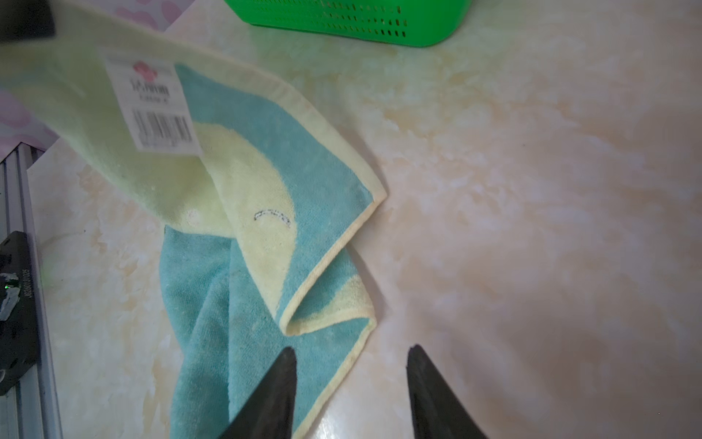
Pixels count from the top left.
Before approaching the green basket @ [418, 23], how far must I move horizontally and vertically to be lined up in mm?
Correction is 62 millimeters right and 132 millimeters up.
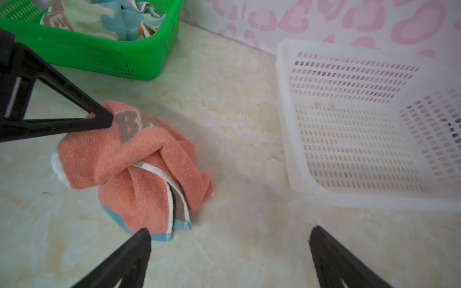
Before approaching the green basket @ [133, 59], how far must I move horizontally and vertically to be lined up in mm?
Correction is 165 millimeters left and 84 millimeters up.
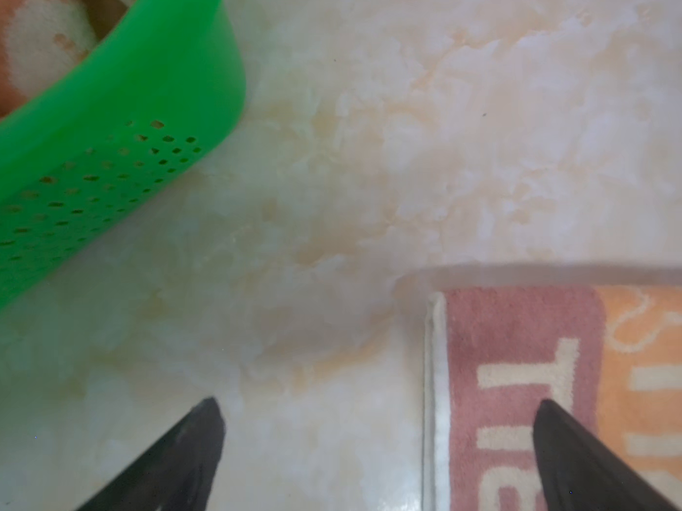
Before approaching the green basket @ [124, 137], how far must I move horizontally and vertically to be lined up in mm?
Correction is 83 millimeters left and 64 millimeters up.
